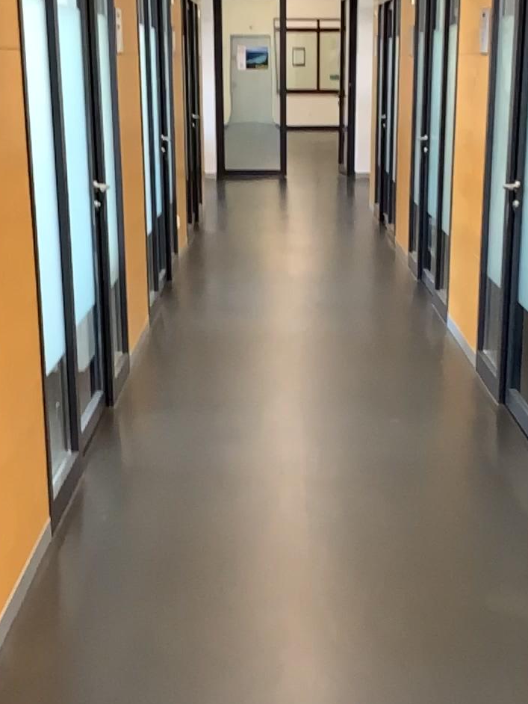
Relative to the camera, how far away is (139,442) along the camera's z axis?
4995mm

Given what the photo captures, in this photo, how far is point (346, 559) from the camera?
12.4 feet

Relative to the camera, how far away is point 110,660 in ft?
10.5

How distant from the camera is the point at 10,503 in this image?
3334 mm

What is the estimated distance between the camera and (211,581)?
364 cm

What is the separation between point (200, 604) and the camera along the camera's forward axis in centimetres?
350
